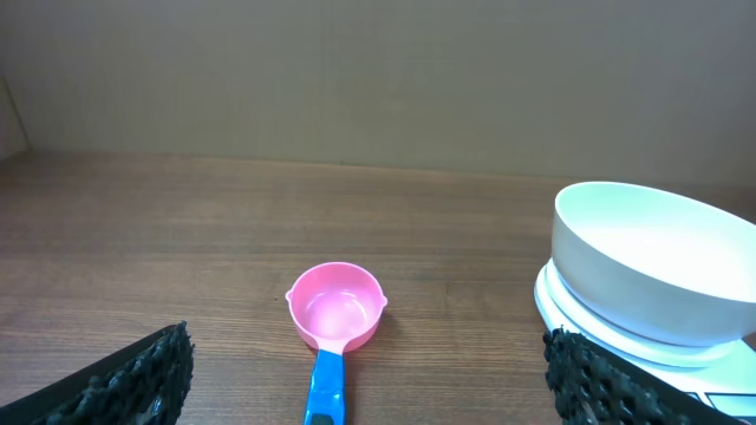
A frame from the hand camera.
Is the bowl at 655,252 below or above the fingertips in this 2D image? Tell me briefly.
In the 2D image, the bowl at 655,252 is above the fingertips.
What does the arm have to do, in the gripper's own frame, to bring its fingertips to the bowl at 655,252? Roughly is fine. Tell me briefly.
Go 26 cm right, 12 cm down and 24 cm forward.
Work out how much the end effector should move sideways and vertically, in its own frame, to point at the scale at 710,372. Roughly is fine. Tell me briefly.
Move the gripper 24 cm right and 15 cm down.
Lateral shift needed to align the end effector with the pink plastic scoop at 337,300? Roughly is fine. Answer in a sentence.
Seen from the wrist camera, the pink plastic scoop at 337,300 is offset from the fingertips by 4 cm left.
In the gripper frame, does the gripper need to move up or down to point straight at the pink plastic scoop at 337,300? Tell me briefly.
Shift down.
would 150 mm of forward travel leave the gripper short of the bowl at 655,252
Yes.
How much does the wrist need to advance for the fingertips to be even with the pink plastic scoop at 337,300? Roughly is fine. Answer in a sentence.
Along the gripper's pointing direction, the pink plastic scoop at 337,300 lies ahead of the fingertips by 20 cm.
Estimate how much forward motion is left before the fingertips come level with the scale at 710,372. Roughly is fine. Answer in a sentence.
Ignoring sideways offset, the scale at 710,372 is ahead of the fingertips along the gripper's pointing direction by 13 cm.
